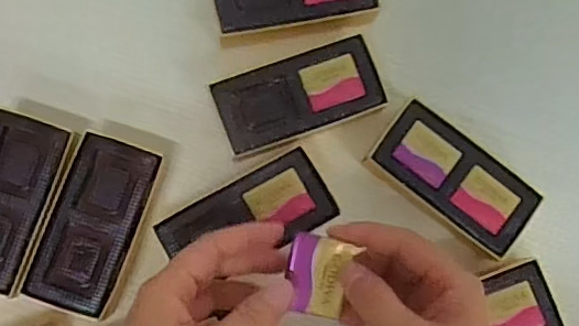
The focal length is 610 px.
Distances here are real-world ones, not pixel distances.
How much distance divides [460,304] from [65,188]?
26.0cm

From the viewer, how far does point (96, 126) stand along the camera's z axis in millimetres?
434

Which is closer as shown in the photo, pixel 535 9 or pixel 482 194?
pixel 482 194

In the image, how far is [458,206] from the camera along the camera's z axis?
0.415 meters

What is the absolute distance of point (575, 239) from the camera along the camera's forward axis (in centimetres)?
44.4

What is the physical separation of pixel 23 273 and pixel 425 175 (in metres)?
0.270

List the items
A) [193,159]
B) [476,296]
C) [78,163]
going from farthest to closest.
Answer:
1. [193,159]
2. [78,163]
3. [476,296]

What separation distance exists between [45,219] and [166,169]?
8.8 cm

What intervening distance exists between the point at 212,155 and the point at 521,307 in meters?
0.236

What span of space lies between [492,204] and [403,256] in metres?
0.144

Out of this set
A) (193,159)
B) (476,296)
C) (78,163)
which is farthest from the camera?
(193,159)

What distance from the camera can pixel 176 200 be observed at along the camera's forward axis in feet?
1.415

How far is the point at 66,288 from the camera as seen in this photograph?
1.309 feet

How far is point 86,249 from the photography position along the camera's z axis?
1.328 feet

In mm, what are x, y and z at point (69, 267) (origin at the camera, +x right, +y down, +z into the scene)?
(-143, 68, 400)

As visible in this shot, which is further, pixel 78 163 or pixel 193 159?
pixel 193 159

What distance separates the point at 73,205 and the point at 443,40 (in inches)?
11.47

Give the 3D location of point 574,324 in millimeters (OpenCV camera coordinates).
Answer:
(203, 115, 437)

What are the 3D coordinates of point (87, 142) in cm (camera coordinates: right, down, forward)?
(-13.3, -1.3, 40.5)

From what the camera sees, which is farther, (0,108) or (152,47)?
(152,47)

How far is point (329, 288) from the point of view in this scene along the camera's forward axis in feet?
1.015

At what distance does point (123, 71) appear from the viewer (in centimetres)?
44.8

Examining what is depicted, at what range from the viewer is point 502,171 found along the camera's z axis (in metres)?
0.418
